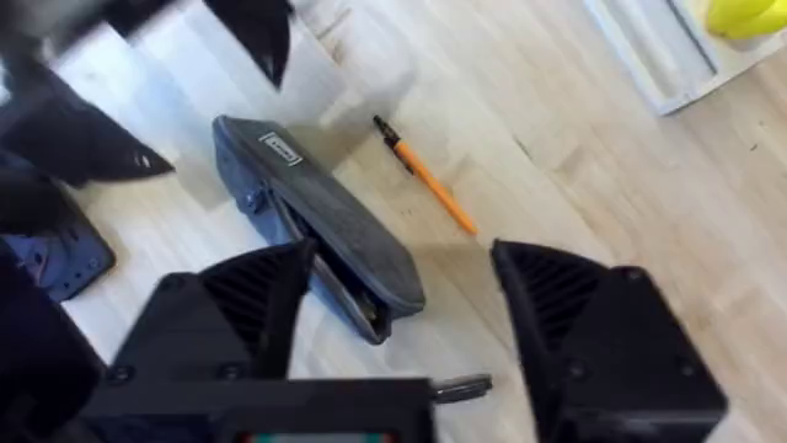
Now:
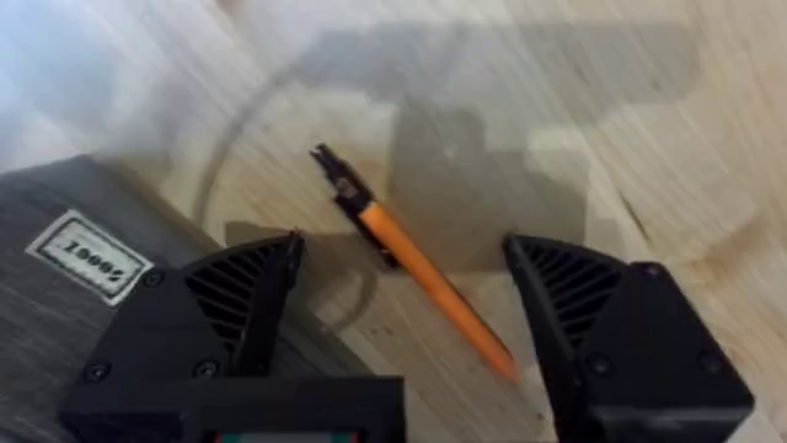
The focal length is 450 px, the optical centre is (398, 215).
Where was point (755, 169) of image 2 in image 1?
[575, 126]
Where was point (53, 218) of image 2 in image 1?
[269, 132]
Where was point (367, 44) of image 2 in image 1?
[400, 75]
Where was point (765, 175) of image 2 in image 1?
[580, 129]
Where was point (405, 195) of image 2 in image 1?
[416, 140]
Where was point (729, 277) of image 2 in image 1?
[576, 180]
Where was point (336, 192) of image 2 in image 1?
[385, 137]
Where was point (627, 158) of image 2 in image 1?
[516, 122]
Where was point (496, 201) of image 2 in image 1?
[459, 142]
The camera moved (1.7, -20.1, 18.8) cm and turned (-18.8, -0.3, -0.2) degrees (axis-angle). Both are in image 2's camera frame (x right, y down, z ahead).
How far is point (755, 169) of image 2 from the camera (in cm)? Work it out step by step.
Same point in image 1: (575, 126)
Lens distortion: small
Corrected for the turn = (575, 126) rotated by (18.8, 0.3, 0.2) degrees = (602, -44)
Parallax in y = -44 − 169 = -213 px
Pixels from centre = -44 − 215 = -259 px
Depth = (focal length × move down − pixels from centre × move ahead) ÷ parallax = (450 × (-20.1) − (-259) × 18.8) ÷ (-213) = (-9045 − (-4869.2)) ÷ (-213) = -4175.8 ÷ (-213) = 19.6 cm
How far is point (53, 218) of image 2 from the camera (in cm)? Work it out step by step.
Same point in image 1: (269, 132)
Lens distortion: small
Corrected for the turn = (269, 132) rotated by (18.8, 0.3, 0.2) degrees = (256, -37)
Parallax in y = -37 − 218 = -255 px
Pixels from centre = -37 − 215 = -252 px
Depth = (focal length × move down − pixels from centre × move ahead) ÷ parallax = (450 × (-20.1) − (-252) × 18.8) ÷ (-255) = (-9045 − (-4737.6)) ÷ (-255) = -4307.4 ÷ (-255) = 16.9 cm
